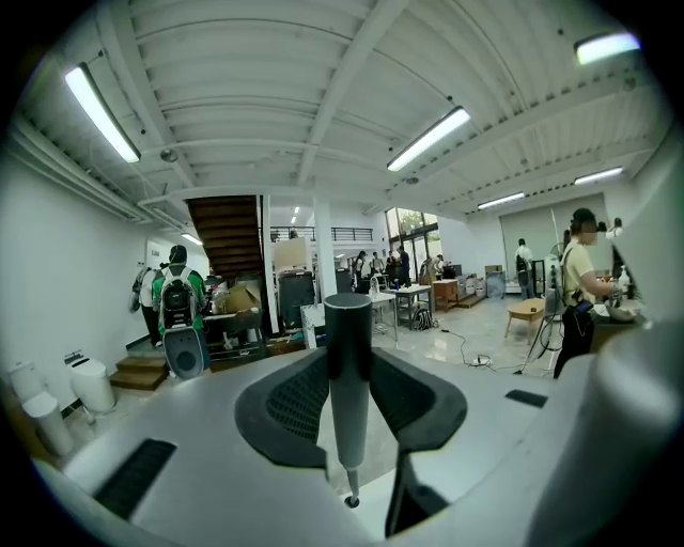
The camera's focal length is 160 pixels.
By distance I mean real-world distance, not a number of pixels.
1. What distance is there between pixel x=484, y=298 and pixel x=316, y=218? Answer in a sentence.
I get 5.47 m.
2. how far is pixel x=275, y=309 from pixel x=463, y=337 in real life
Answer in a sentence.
The distance is about 3.16 m.
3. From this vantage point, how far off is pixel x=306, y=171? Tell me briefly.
2.03 m, roughly.
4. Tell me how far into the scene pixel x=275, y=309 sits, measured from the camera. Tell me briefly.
Close to 2.47 m.
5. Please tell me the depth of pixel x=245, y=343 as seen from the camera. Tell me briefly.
About 2.05 m.
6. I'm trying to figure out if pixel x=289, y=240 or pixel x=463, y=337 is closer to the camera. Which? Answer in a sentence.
Pixel x=463, y=337 is closer.
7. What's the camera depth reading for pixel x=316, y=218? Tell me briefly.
2.61 m.
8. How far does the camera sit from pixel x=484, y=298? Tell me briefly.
Somewhere near 4.20 m.
